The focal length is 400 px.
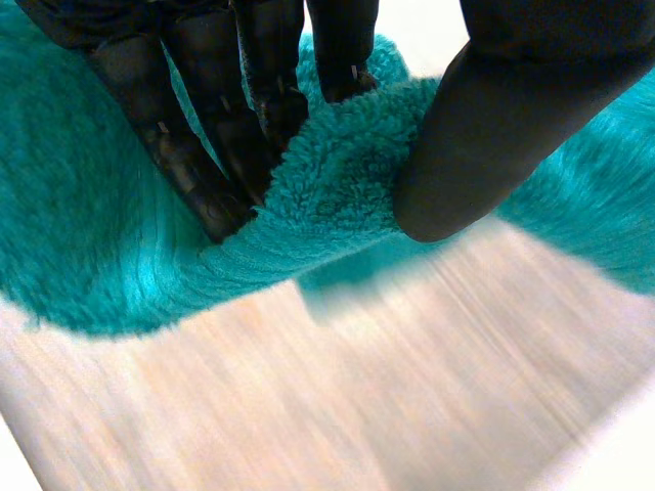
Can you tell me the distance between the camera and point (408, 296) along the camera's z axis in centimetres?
53.8

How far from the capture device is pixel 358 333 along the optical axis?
0.524m

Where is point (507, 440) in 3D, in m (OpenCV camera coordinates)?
(0.229, 0.246, 0.511)

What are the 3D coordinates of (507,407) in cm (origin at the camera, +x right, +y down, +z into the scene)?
(23.3, 20.7, 52.1)

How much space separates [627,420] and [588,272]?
0.634 feet

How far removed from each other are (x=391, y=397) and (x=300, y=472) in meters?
0.145

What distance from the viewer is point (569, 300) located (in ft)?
1.816

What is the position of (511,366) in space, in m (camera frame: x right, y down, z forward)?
(0.243, 0.157, 0.531)

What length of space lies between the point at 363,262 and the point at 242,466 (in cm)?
29.8

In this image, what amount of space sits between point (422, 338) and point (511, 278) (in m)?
0.152

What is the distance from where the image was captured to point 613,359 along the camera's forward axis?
54.2 cm

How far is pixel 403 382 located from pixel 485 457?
13.9 centimetres

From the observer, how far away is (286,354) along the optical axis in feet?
1.690

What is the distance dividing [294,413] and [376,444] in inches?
4.30

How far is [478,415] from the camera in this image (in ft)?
1.691

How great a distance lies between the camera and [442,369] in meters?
0.523

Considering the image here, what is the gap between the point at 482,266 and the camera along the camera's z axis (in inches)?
21.76

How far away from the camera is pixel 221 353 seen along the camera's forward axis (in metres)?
0.514
